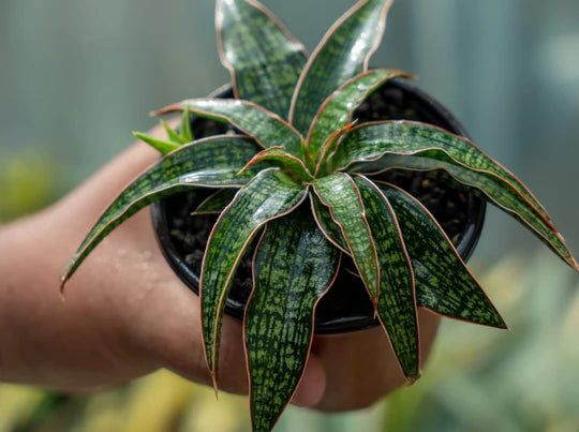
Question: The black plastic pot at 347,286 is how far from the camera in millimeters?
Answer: 337 mm

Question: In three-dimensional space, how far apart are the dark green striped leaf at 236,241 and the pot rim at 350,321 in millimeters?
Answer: 46 mm

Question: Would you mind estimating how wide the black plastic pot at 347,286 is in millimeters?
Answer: 107 mm

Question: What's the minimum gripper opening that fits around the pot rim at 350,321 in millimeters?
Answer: 103 mm

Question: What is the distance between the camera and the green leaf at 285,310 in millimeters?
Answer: 312 mm

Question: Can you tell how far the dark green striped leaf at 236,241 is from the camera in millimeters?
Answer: 309 mm

